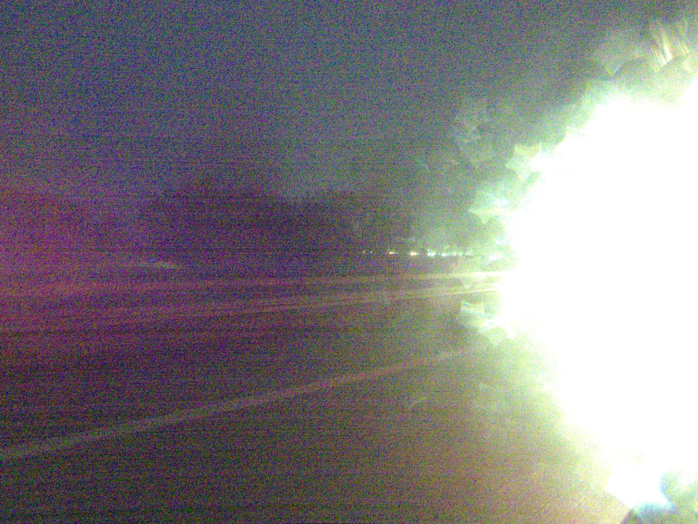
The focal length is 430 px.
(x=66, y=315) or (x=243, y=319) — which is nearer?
(x=66, y=315)

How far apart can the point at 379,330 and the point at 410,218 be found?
9.77 m

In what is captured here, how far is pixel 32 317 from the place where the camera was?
6392 millimetres

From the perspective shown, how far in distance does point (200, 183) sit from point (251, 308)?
4.12 m

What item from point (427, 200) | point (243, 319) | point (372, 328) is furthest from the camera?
point (427, 200)

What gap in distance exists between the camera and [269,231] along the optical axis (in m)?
13.4

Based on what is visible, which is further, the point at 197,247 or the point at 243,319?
the point at 197,247

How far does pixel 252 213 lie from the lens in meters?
13.9

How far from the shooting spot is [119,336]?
24.1 ft

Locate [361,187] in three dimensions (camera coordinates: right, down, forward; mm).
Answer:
(689, -3816, 23091)

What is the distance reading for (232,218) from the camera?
14.2m

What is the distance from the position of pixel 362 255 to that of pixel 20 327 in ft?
53.5

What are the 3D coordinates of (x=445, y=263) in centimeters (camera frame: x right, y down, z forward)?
(330, 5, 1507)

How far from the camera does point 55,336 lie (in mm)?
7046

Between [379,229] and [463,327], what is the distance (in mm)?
10135

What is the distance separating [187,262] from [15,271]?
18.3ft

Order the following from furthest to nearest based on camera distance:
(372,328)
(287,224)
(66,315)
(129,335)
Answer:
(287,224), (372,328), (129,335), (66,315)

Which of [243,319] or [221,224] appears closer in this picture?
[243,319]

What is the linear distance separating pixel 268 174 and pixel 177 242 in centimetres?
333

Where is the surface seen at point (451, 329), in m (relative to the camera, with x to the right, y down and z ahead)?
(2.31, 1.46, 9.93)

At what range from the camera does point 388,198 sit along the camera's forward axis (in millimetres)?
21619

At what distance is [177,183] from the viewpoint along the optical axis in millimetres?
11311

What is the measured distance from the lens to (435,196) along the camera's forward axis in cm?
2261
